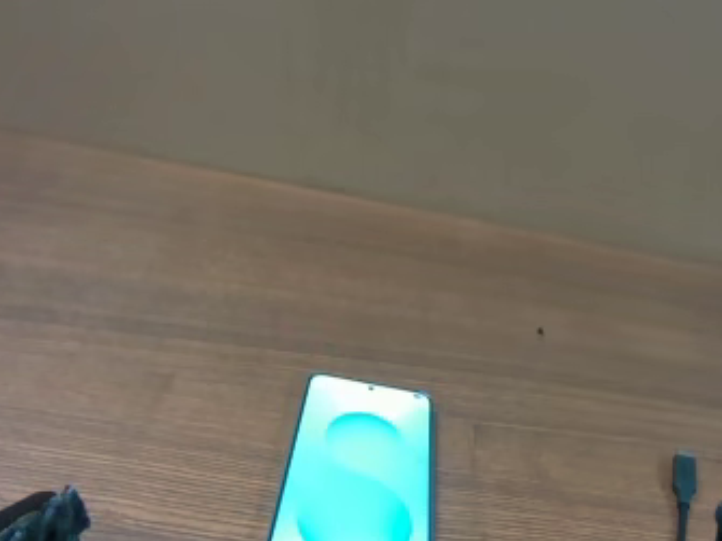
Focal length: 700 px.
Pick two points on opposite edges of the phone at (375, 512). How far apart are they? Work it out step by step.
Actual span ≈ 6.8 cm
Endpoints: (280, 497), (431, 521)
Span in pixels = √((431 − 280)² + (521 − 497)²) = 153 px
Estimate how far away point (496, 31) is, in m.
0.556
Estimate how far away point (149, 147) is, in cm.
60.0
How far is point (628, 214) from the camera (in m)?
0.640
